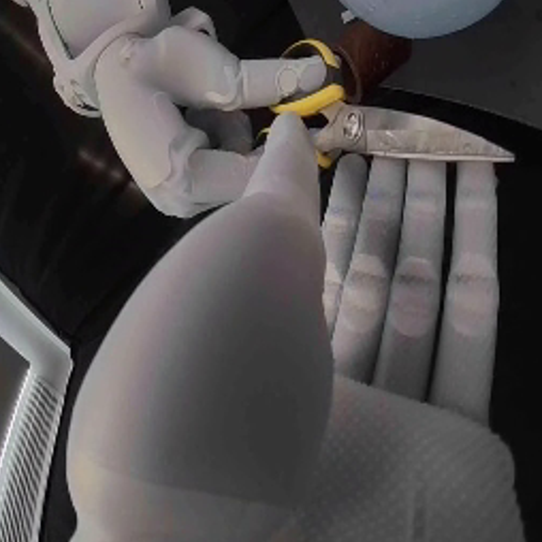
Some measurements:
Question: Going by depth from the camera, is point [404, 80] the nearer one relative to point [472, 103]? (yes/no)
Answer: no

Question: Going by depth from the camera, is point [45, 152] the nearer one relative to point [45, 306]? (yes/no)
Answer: yes

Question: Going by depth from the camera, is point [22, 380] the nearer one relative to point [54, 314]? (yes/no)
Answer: yes

